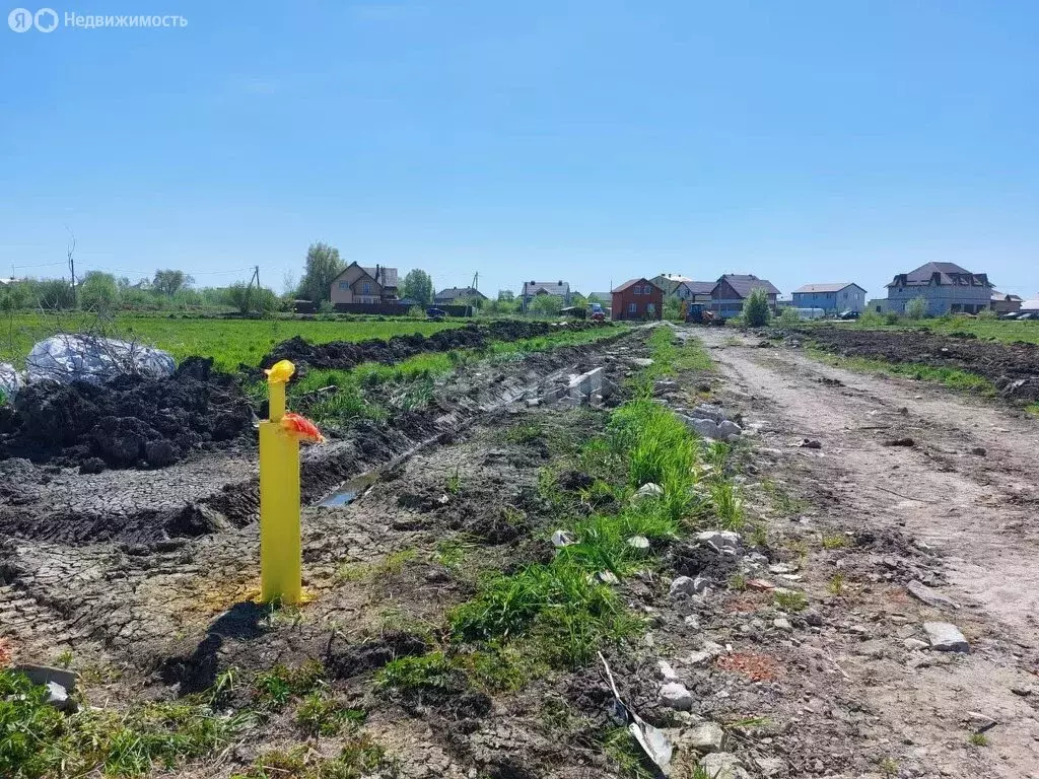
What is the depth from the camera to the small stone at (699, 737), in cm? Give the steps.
Opposite edges: (680, 737), (724, 737)
Actual size across the view ≈ 19.9 cm
Size in pixels = 724 - 680 = 44 px
Focal length ≈ 690 px
Depth = focal length × actual size / size in pixels = 690 × 19.9 / 44 = 312.1 cm
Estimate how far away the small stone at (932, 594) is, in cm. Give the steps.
Opposite edges: (907, 582), (956, 608)
Actual size across the view ≈ 37.5 cm
Size in pixels = √((956 - 907)² + (608 - 582)²) = 55 px
Depth = focal length × actual size / size in pixels = 690 × 37.5 / 55 = 470.5 cm
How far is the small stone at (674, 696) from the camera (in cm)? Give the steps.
Opposite edges: (659, 696), (692, 696)
Actual size across the view ≈ 16.3 cm
Size in pixels = 692 - 659 = 33 px
Depth = focal length × actual size / size in pixels = 690 × 16.3 / 33 = 340.8 cm
